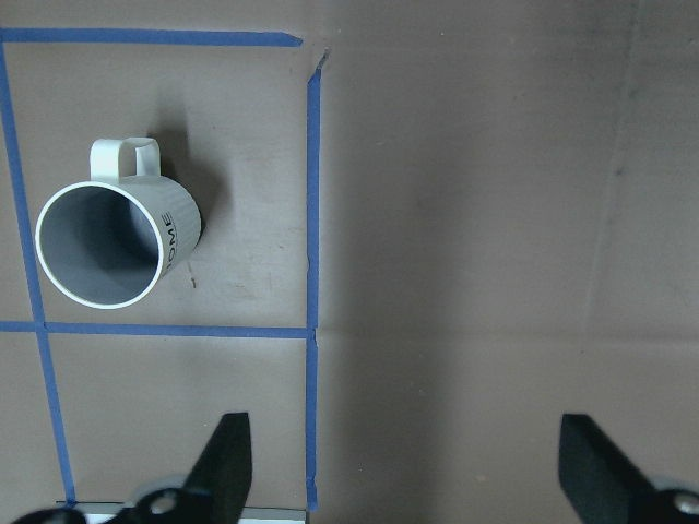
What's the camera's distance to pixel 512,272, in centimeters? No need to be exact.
43 centimeters
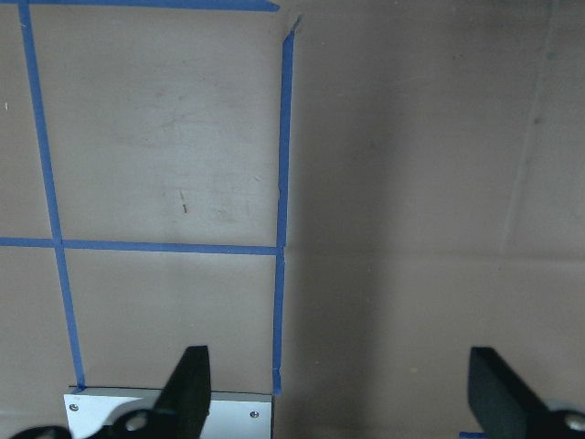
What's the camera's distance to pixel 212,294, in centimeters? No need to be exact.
48 centimeters
